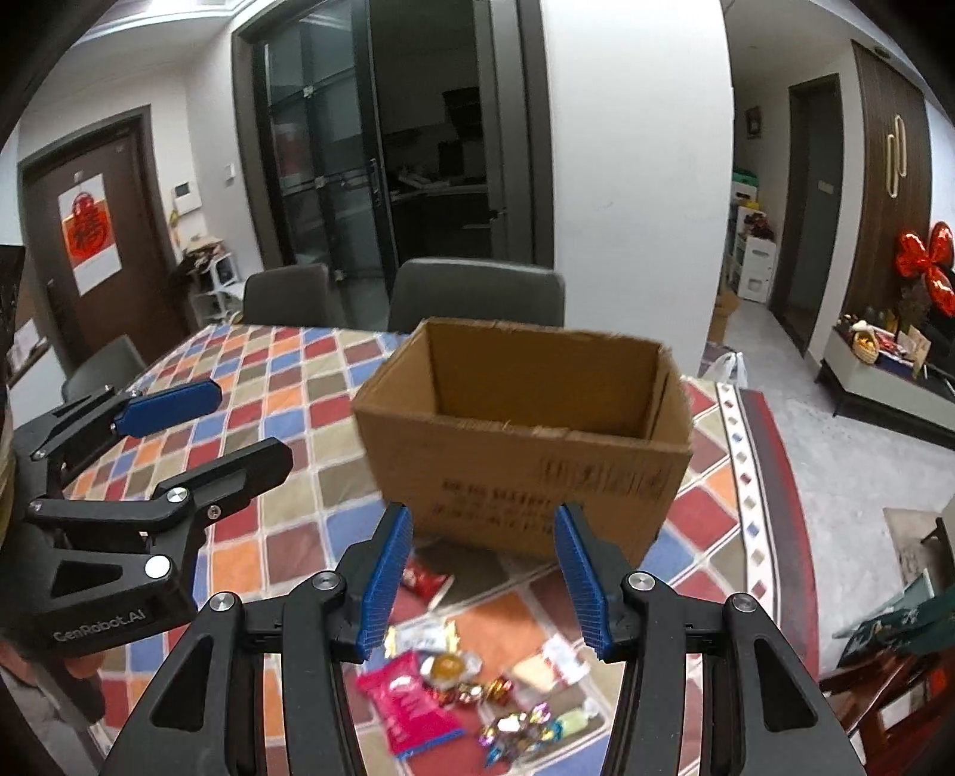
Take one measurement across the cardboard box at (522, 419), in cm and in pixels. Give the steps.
True size: about 19.9 cm
Opposite edges: (507, 550), (533, 327)
Size in pixels = sqrt((533 - 507)^2 + (550 - 327)^2) = 225 px
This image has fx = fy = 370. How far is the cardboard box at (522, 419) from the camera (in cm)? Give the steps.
Distance = focal length * true size / size in pixels = 370 * 19.9 / 225 = 32.7 cm
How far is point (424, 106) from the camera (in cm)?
258.1
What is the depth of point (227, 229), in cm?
156.7
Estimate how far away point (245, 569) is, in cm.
30.1
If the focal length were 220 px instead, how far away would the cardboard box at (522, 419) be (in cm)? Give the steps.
Distance = focal length * true size / size in pixels = 220 * 19.9 / 225 = 19.5 cm
